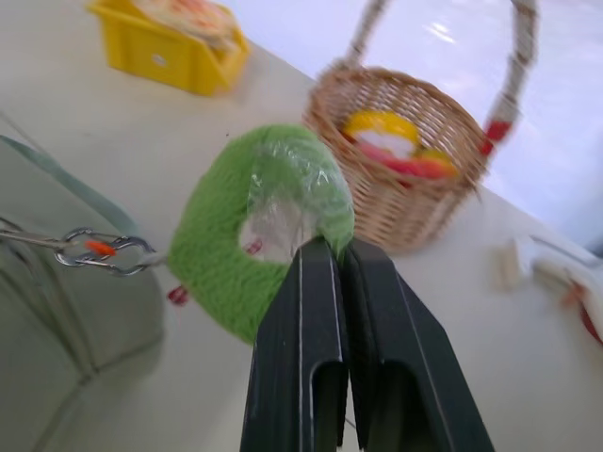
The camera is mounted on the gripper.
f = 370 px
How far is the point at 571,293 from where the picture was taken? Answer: 15.6 inches
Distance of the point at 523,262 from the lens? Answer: 15.9 inches
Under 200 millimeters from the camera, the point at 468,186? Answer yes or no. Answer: no
